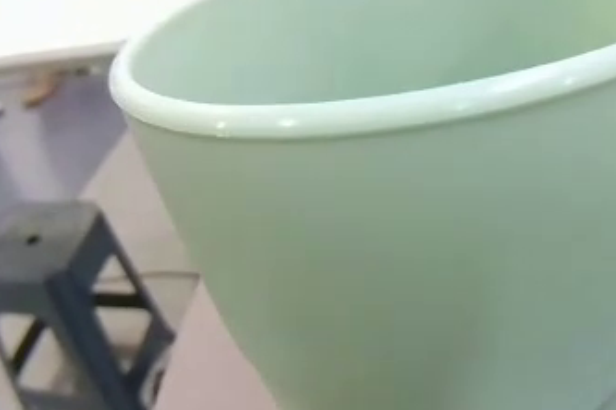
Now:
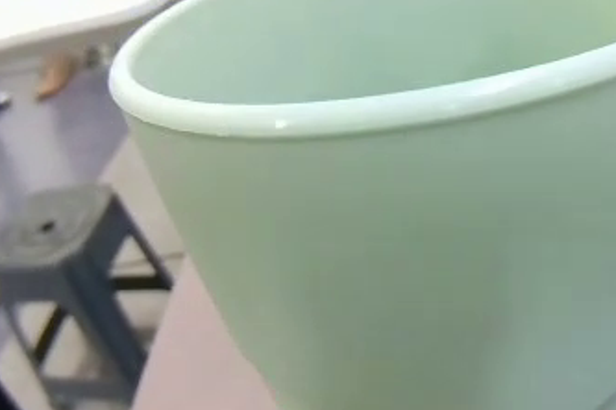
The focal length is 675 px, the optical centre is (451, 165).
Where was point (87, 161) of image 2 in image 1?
[72, 176]
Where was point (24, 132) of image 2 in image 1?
[14, 139]
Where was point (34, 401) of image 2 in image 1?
out of view
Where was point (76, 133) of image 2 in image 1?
[63, 143]
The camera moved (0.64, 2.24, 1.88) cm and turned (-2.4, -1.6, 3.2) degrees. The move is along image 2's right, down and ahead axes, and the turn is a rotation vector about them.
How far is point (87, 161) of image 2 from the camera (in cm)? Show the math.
In image 1: (72, 176)
Lens distortion: too large to triangulate
Depth ≈ 210.7 cm
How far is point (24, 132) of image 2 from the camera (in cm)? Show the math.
In image 1: (14, 139)
Lens distortion: too large to triangulate
Depth ≈ 234.9 cm
